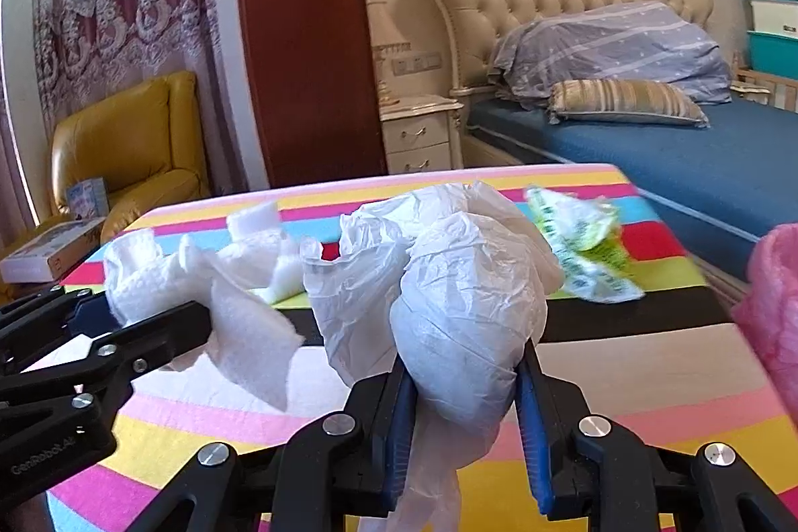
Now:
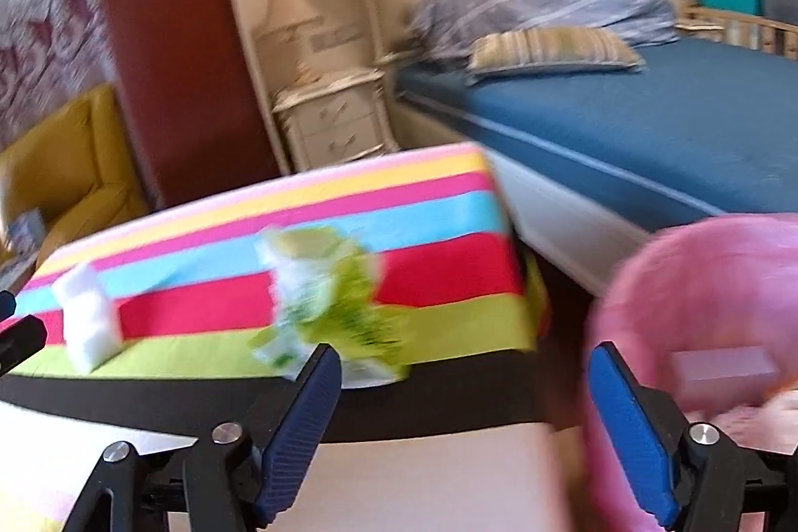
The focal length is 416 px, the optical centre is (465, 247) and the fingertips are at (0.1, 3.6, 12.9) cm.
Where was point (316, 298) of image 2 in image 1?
[592, 233]
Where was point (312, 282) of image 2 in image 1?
[588, 222]
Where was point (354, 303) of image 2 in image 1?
[611, 243]
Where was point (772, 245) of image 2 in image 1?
out of view
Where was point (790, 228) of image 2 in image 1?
out of view
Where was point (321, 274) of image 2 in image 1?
[600, 215]
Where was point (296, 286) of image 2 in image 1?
[573, 224]
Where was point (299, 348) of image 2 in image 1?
[584, 265]
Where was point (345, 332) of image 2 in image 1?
[603, 262]
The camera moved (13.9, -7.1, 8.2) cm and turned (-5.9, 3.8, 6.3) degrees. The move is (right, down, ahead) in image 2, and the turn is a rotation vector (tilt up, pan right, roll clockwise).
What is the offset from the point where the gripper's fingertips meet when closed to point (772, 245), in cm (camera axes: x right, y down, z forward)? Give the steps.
Same point in image 1: out of view, so can't triangulate
Depth ~ 22.1 cm
Right of the camera ~ 20.4 cm
Down from the camera ~ -0.1 cm
Offset = (right, down, depth) - fingertips = (20.4, -0.1, 22.1) - (0.1, 3.6, 12.9) = (20.3, -3.7, 9.2) cm
Between the fingers? no
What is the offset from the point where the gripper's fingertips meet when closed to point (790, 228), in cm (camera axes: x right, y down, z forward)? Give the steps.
Same point in image 1: out of view, so can't triangulate
Depth ~ 21.3 cm
Right of the camera ~ 21.6 cm
Down from the camera ~ -1.3 cm
Offset = (right, down, depth) - fingertips = (21.6, -1.3, 21.3) - (0.1, 3.6, 12.9) = (21.5, -4.9, 8.4) cm
Between the fingers? no
